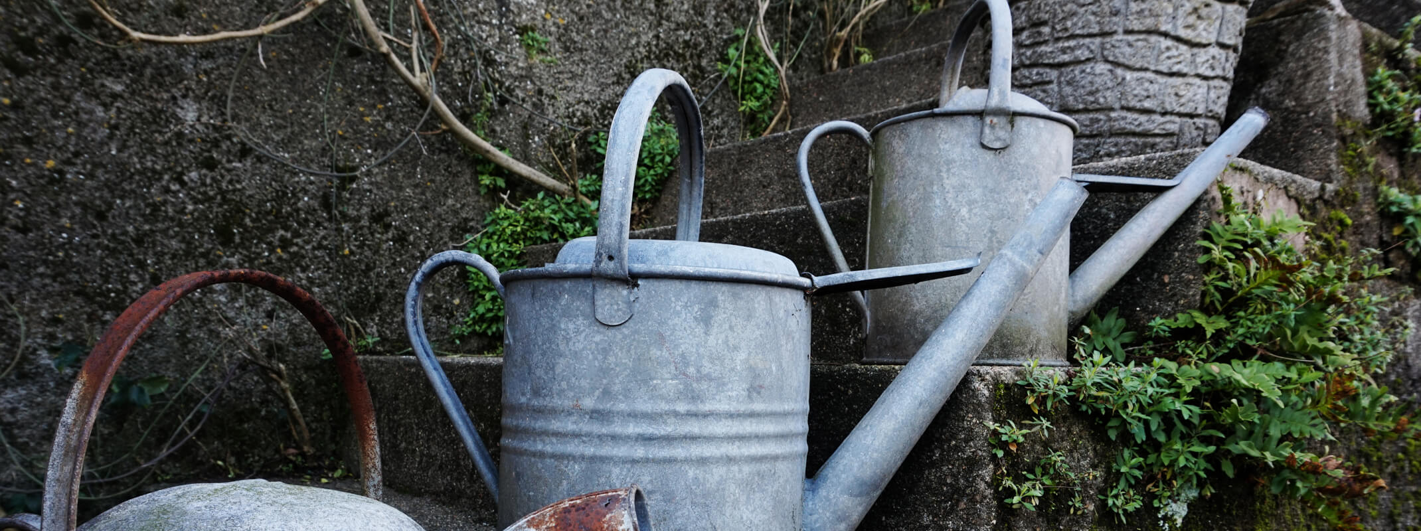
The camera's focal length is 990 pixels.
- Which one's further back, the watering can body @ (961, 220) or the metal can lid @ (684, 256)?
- It's the watering can body.
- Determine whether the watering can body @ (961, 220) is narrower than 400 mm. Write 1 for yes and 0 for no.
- 1
